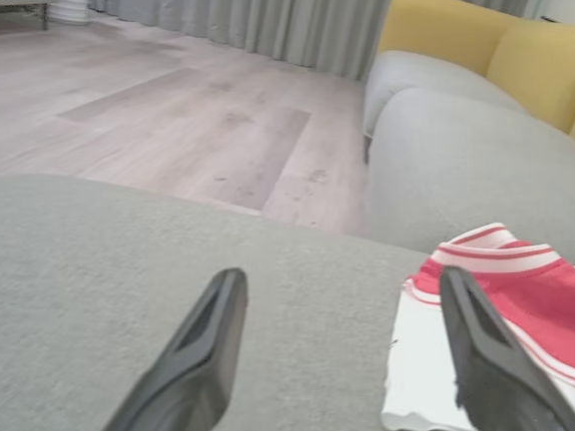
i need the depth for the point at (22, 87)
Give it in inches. Somewhere near 69.9 in.
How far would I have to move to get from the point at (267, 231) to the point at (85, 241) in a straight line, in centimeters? Around 13.1 cm, point to point.
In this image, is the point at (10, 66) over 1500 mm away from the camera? yes
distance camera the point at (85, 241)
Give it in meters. I'd estimate 0.330 m.
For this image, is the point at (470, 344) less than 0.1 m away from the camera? yes
